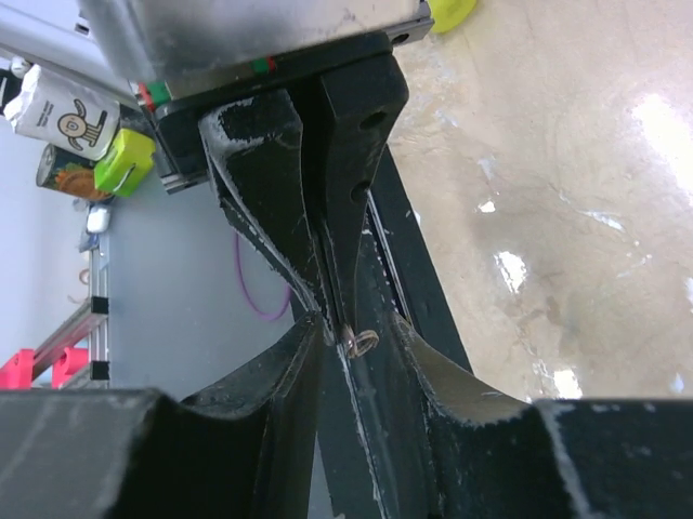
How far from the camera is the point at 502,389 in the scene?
28.5 centimetres

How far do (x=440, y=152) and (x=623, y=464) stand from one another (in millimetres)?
343

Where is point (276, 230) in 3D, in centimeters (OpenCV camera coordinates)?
(-2.4, -1.1, 13.3)

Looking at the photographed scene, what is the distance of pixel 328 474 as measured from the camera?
1.157ft

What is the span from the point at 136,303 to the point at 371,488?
471 mm

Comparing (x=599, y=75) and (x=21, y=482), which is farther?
(x=599, y=75)

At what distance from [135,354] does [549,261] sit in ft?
1.851

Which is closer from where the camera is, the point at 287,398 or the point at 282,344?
the point at 287,398

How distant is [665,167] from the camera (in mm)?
249

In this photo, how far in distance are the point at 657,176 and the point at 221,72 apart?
263 millimetres

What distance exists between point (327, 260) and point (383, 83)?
0.222 ft

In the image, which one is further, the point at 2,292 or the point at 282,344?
the point at 2,292

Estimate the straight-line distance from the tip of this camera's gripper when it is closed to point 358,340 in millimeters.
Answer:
25

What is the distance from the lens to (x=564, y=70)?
298 mm

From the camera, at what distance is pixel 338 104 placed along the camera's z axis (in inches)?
4.00

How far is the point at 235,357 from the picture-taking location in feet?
1.511

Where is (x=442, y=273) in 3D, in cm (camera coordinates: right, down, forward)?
(6.7, 0.5, 33.0)

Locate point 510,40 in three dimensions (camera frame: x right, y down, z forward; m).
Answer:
(0.121, -0.176, 0.329)

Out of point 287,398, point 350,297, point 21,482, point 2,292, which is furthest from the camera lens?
point 2,292

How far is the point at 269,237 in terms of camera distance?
13.4 cm

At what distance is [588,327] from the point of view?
10.21 inches

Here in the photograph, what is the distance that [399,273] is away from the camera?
1.165 feet

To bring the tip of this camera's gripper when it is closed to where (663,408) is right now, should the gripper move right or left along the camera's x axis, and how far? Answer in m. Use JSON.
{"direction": "right", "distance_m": 0.025}

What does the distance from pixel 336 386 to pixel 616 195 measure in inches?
9.99

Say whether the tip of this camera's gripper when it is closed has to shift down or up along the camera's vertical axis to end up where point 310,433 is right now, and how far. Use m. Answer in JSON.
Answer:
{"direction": "down", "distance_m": 0.024}

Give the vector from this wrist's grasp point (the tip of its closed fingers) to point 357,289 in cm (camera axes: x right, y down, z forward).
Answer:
(0.4, 0.2, 22.6)

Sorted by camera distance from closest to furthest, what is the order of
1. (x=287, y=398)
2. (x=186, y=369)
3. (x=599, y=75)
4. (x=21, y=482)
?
(x=21, y=482) < (x=287, y=398) < (x=599, y=75) < (x=186, y=369)
